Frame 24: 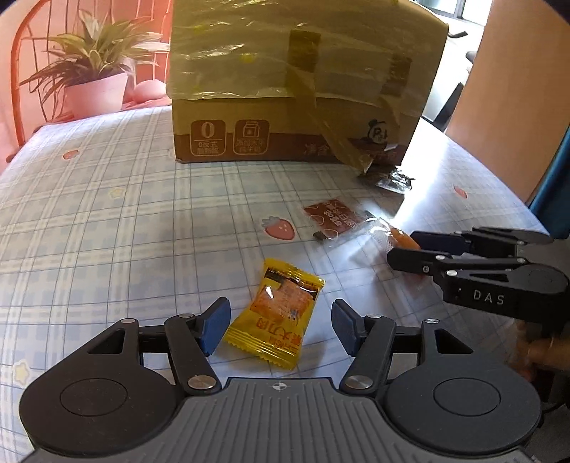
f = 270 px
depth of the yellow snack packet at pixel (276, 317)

Maybe 15.9cm.

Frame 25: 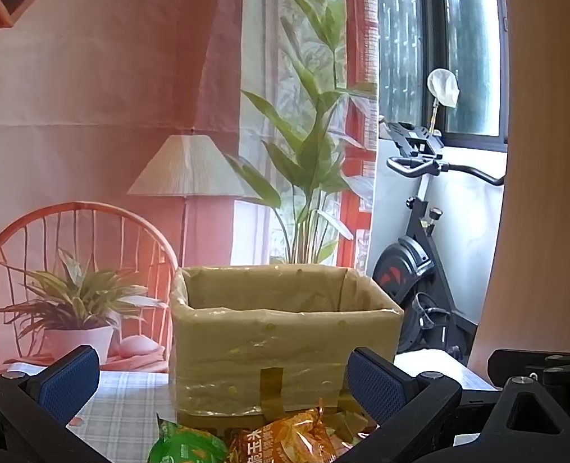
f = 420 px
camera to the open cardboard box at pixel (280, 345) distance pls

Depth: 49.6cm.

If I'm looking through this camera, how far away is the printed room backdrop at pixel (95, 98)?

67.1cm, roughly.

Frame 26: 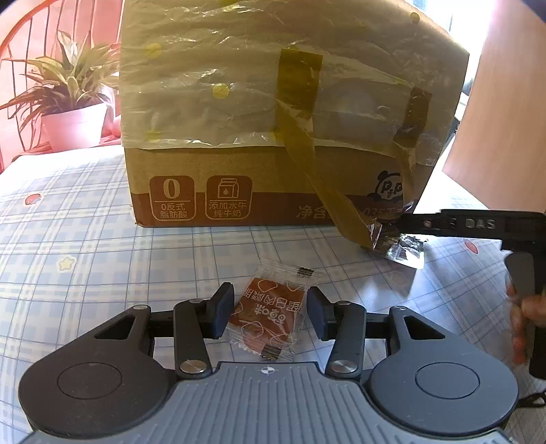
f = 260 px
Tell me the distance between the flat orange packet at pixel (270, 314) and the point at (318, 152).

~12.0cm

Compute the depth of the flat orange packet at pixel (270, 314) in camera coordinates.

Around 16.1cm.

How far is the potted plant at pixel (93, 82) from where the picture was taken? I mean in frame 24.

The potted plant at pixel (93, 82) sits about 35.9cm away.

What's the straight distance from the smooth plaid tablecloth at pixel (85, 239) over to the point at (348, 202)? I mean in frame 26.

About 21.5cm.

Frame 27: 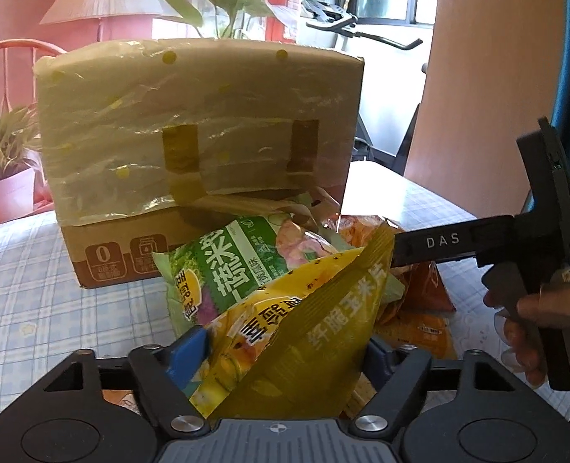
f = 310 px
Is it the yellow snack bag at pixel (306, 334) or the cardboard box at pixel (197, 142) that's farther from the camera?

It would be the cardboard box.

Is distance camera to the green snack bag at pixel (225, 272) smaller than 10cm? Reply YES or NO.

NO

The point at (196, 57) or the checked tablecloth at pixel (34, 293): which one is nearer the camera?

The point at (196, 57) is closest.

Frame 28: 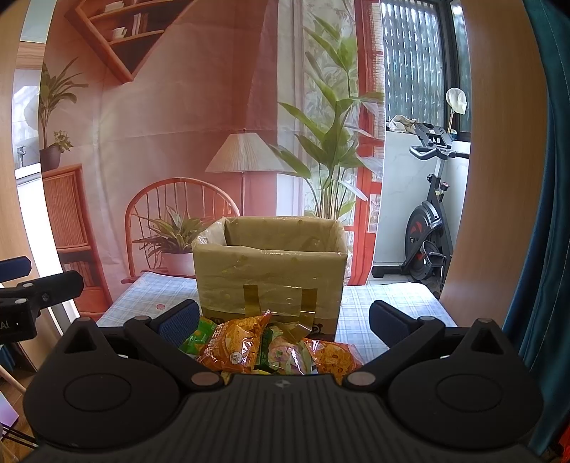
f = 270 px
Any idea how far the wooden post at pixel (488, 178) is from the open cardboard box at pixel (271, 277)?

Best guess: 54.6cm.

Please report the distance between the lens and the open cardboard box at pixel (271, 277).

48.4cm, roughly.

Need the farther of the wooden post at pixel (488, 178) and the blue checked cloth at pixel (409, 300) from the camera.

That would be the blue checked cloth.

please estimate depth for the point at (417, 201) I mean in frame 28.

Around 174.9cm.

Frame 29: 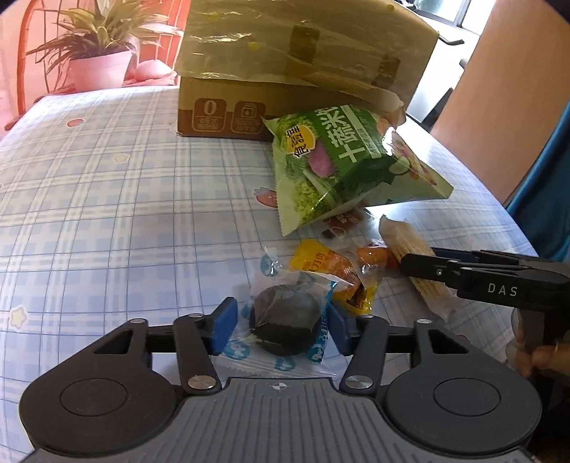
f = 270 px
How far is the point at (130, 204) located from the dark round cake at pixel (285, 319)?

I'd say 16.6cm.

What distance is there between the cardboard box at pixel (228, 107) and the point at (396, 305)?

About 25.9cm, straight-line.

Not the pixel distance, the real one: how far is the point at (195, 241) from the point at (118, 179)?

The distance is about 11.2cm.

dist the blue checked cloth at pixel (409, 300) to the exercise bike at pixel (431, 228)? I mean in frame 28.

Roughly 83.6cm.

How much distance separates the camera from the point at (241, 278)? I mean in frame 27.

About 18.3cm from the camera.

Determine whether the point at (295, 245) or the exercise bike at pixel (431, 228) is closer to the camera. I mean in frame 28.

The point at (295, 245) is closer to the camera.

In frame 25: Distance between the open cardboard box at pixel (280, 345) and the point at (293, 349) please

My estimate is 1.9cm.

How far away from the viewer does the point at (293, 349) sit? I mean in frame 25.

Roughly 50.2cm from the viewpoint.

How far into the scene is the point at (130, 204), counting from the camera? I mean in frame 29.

The camera is 20.2cm from the point at (130, 204).

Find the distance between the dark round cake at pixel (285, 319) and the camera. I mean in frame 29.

Estimated at 12.8cm.

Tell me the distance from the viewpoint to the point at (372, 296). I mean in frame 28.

Approximately 71.0cm.

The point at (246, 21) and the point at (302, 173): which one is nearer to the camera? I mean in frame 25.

Looks like the point at (246, 21).

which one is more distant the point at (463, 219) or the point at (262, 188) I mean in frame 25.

I'd go with the point at (463, 219).

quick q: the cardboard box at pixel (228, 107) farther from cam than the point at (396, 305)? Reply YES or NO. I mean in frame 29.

YES

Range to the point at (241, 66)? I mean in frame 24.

Somewhere near 19.8cm.

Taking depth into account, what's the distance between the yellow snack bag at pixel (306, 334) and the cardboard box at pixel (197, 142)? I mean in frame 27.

Around 19.0cm, point to point.

